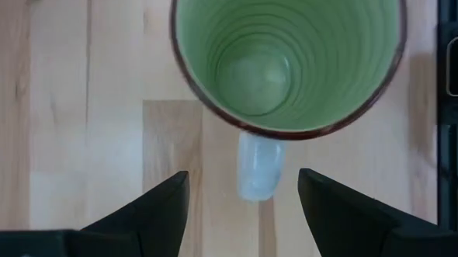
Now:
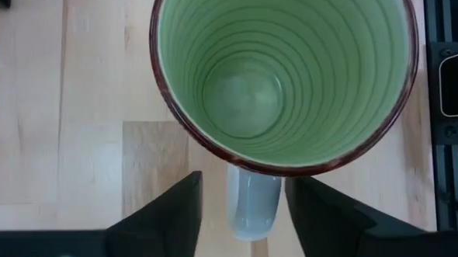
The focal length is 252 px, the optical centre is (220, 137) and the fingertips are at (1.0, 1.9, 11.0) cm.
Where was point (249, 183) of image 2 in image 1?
[255, 148]
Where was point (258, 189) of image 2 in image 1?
[263, 154]
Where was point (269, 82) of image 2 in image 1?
[279, 62]
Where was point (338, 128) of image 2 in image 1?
[333, 102]
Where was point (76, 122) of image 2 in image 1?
[102, 100]
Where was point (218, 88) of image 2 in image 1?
[231, 68]
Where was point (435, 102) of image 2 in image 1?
[442, 82]
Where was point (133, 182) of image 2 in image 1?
[153, 156]
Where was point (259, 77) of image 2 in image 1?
[270, 58]
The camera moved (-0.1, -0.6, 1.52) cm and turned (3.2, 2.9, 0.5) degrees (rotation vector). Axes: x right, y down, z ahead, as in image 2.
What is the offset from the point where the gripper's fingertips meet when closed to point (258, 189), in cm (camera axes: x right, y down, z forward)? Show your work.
Same point in image 1: (263, 154)
Lens distortion: small
Corrected for the turn = (263, 154) rotated by (-3.2, -2.9, -0.5) degrees = (250, 168)
Parallax in y = 168 - 189 = -21 px
Pixels from centre = 168 - 137 = 31 px
Depth = (focal length · move down - pixels from centre · move ahead) / parallax = (252 · (-0.6) - 31 · 1.52) / (-21) = (-151.2 - 47.12) / (-21) = -198.32 / (-21) = 9.4 cm
Right of the camera = (x - centre x) · depth / focal length = (258 - 220) · 9.4 / 252 = 1.4 cm
Down from the camera = (y - centre y) · depth / focal length = (189 - 137) · 9.4 / 252 = 1.9 cm
Offset = (right, down, depth) - fingertips = (1.4, 1.9, 9.4) - (1.0, 1.9, 11.0) = (0.4, 0.0, -1.6) cm
Would the fingertips close on that exact spot? yes
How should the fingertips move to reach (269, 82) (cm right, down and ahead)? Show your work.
Same point in image 1: (279, 62)
Lens distortion: small
Corrected for the turn = (279, 62) rotated by (-3.2, -2.9, -0.5) degrees = (264, 77)
Parallax in x = 264 - 269 = -5 px, too small to triangulate
Estimated depth ≈ 16.3 cm
Right of the camera = (x - centre x) · depth / focal length = (269 - 220) · 16.3 / 252 = 3.2 cm
Down from the camera = (y - centre y) · depth / focal length = (82 - 137) · 16.3 / 252 = -3.6 cm
Offset = (right, down, depth) - fingertips = (3.2, -3.6, 16.3) - (1.0, 1.9, 11.0) = (2.2, -5.5, 5.3) cm
Would the fingertips close on that exact spot? no
